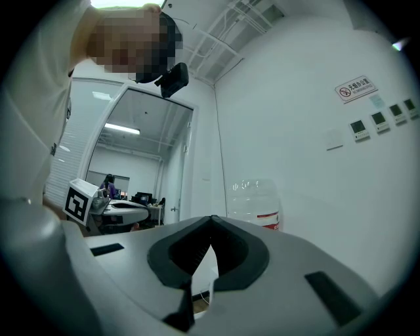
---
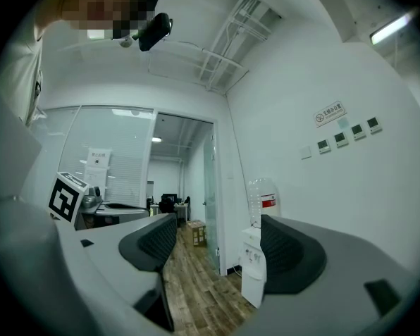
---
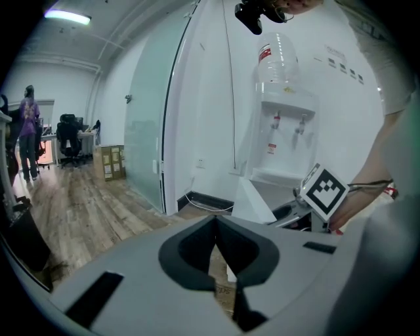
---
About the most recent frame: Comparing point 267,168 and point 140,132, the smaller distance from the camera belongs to point 267,168.
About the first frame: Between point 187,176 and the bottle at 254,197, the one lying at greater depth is point 187,176.
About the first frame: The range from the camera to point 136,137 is 128.9 inches.
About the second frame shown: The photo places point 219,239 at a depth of 50.2 inches.
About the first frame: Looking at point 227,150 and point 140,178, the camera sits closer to point 227,150.
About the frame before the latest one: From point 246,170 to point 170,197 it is 156.8 inches.
